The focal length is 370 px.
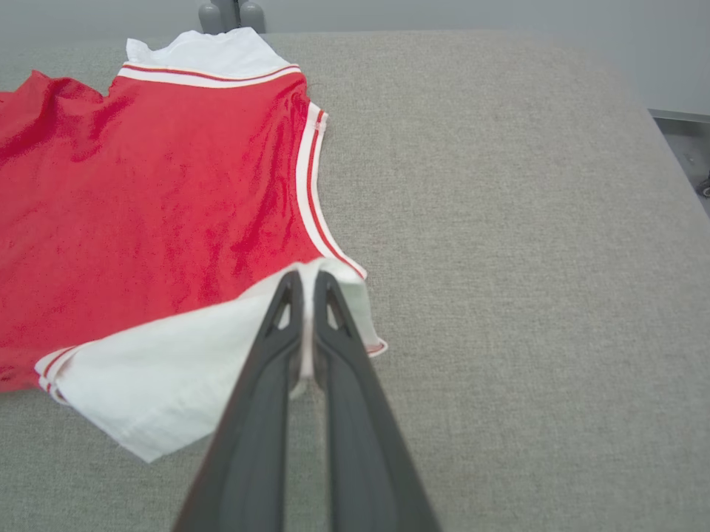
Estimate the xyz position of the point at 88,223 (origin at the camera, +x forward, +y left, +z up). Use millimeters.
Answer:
(231, 186, 30)

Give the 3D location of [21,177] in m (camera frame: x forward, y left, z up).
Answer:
(0.242, 0.254, 0.068)

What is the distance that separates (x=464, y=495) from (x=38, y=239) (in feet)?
1.022

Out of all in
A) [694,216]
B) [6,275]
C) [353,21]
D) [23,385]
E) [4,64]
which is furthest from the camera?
[353,21]

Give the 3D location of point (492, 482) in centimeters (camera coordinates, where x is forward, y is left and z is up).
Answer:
(20.6, -7.5, -11.9)

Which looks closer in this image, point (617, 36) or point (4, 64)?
point (4, 64)

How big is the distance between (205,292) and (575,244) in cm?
25.3

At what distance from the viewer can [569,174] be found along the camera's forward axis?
0.293 meters

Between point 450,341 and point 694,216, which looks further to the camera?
point 694,216

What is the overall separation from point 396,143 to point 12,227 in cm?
28.7

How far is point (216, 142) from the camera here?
267mm

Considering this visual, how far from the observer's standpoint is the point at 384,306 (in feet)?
0.767

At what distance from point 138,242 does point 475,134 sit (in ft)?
0.882

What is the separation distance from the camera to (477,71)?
0.341 meters

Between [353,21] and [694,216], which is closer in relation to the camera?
[694,216]

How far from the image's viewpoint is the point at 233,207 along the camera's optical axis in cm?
24.7

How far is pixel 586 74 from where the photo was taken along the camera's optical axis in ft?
1.165

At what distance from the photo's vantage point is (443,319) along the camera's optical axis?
0.235 m

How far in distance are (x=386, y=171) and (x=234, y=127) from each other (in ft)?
0.404

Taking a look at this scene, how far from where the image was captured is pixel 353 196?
26.3 cm

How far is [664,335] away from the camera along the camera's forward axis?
24.9 centimetres

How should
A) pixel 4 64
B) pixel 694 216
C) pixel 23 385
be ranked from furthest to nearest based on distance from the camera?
pixel 4 64, pixel 694 216, pixel 23 385

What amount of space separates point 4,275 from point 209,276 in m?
0.140
